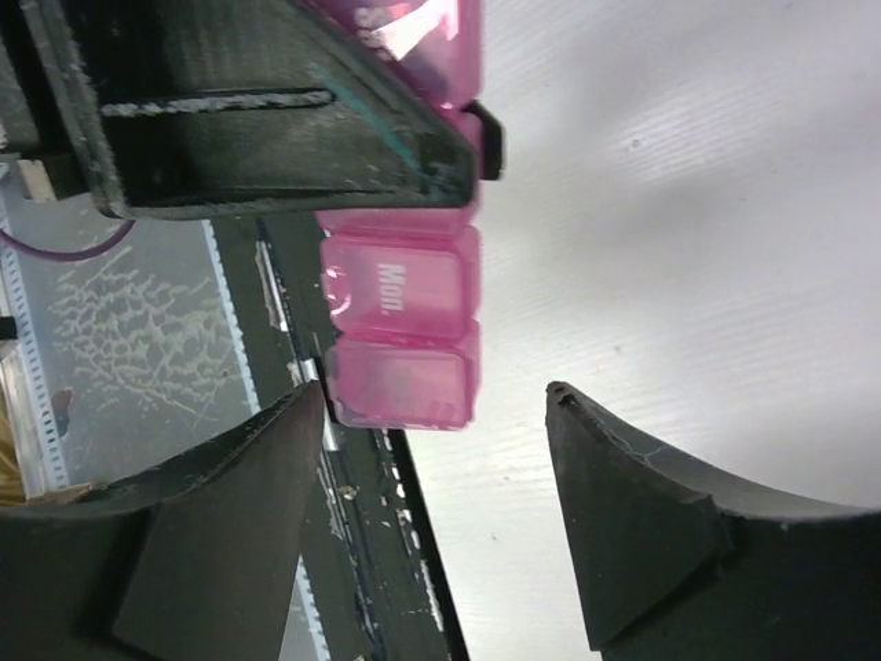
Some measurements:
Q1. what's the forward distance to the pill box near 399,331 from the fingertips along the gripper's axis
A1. Approximately 0.9 cm.

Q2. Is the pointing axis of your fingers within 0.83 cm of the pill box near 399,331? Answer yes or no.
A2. No.

